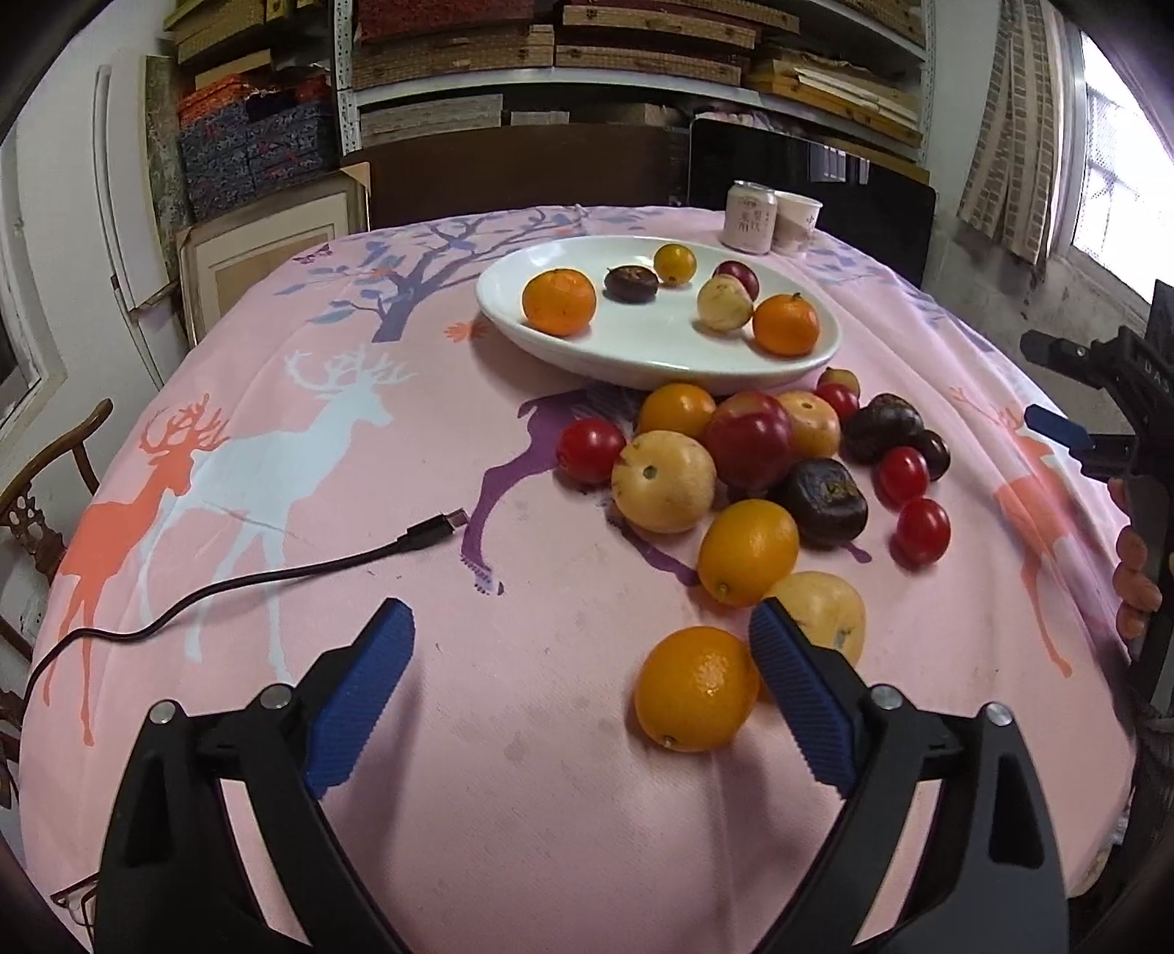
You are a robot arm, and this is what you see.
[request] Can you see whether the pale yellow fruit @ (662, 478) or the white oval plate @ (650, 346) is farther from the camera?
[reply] Probably the white oval plate.
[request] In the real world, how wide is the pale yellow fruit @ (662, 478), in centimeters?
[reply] Approximately 4.0 centimeters.
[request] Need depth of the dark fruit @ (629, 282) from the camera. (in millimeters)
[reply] 315 millimeters, roughly.
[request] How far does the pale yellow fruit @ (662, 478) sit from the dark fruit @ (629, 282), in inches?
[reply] Estimated: 8.3 inches.
